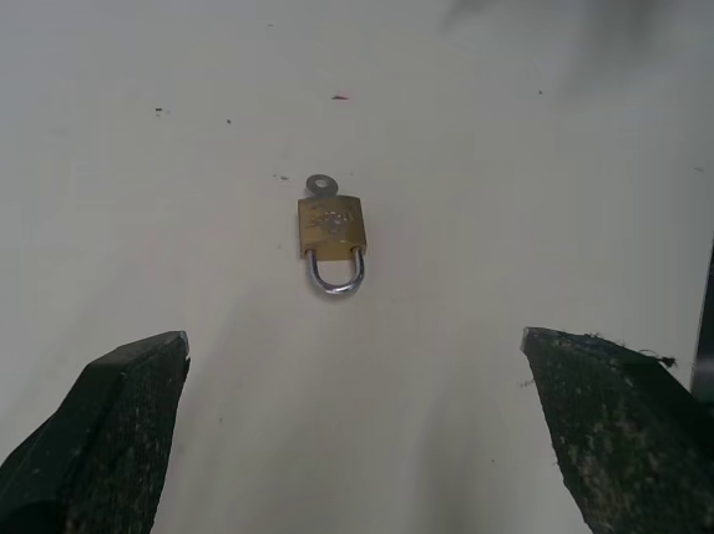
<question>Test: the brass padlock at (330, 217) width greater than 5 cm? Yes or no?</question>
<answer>No</answer>
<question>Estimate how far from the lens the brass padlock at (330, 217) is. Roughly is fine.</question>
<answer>About 17 cm.</answer>
